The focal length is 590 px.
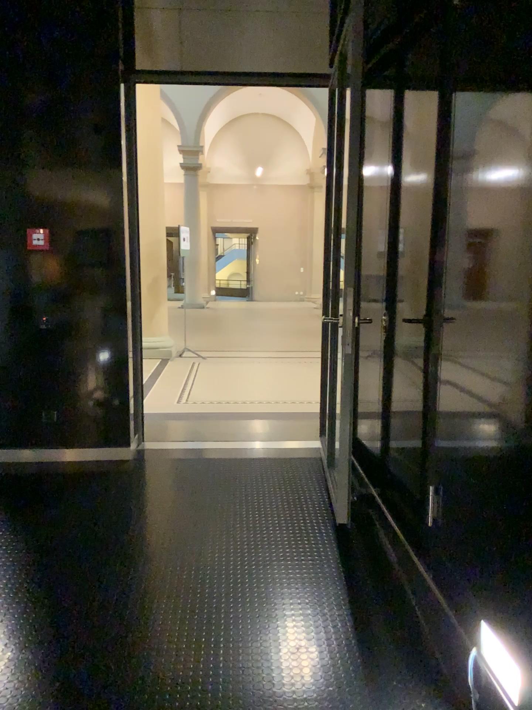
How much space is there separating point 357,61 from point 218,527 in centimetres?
237

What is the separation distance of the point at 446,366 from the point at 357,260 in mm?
823

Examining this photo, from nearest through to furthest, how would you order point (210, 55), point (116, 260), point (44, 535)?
point (44, 535) → point (116, 260) → point (210, 55)

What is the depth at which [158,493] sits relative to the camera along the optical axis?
3.49 m

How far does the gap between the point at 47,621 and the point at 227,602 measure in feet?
2.38

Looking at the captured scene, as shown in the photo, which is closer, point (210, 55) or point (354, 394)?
point (354, 394)

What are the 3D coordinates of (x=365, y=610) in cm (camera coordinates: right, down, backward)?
(42, 109, -243)

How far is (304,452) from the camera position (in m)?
4.27

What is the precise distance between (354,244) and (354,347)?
50 cm

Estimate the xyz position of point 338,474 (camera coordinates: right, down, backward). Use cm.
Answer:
(42, 73, -336)

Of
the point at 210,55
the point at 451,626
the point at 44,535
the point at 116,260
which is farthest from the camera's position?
the point at 210,55

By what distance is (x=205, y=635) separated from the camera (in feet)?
7.42

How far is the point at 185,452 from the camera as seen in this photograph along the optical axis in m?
4.25

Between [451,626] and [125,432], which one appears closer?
[451,626]

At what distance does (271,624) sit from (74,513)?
135cm

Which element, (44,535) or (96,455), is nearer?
(44,535)

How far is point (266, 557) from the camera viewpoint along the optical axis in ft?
9.14

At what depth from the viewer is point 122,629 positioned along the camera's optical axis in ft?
7.50

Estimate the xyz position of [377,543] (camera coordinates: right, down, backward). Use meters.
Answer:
(0.55, 0.97, -2.90)

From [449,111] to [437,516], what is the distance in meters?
1.49

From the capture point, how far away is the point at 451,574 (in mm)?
2098

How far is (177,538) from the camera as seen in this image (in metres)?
2.96

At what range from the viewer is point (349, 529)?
10.1ft
